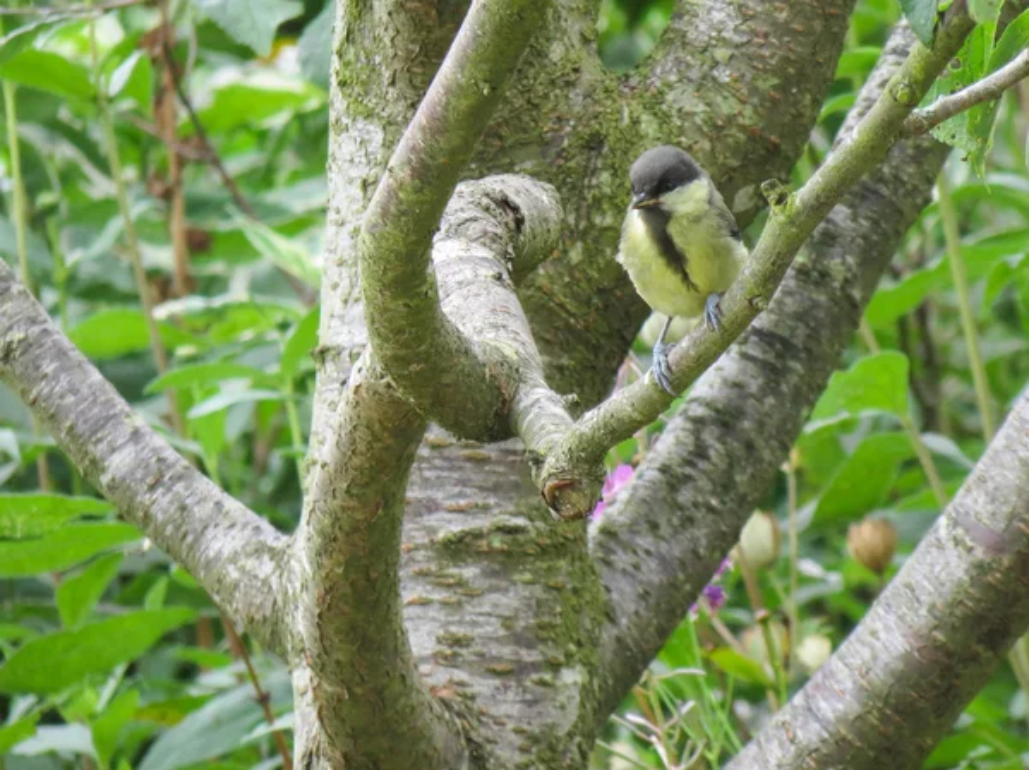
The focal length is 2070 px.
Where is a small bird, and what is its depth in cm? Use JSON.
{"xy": [678, 244], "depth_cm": 95.6}
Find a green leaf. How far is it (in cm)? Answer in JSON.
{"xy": [204, 376], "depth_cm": 106.4}
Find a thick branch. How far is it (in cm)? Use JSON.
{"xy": [752, 409], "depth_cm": 98.8}
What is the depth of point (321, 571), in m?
0.764
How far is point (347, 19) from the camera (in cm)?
91.7
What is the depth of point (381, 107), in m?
0.906
